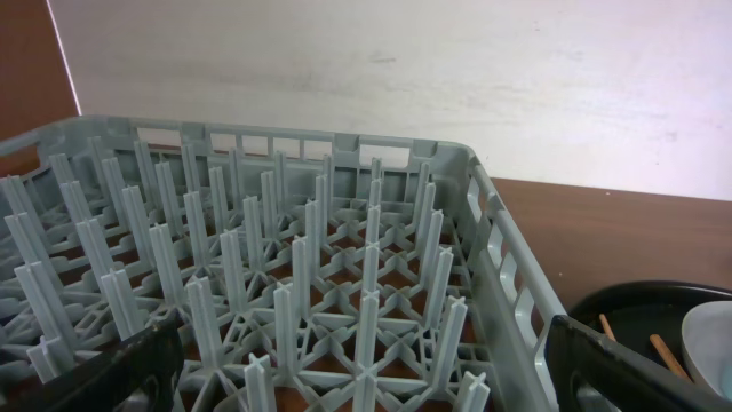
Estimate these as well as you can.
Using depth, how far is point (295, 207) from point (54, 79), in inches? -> ~18.9 in
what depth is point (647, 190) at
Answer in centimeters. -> Point (647, 190) sits about 60.9 cm away.
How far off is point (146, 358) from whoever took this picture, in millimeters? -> The camera is 81 mm from point (146, 358).
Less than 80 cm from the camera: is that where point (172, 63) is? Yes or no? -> Yes
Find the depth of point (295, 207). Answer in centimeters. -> About 46.2 cm from the camera.
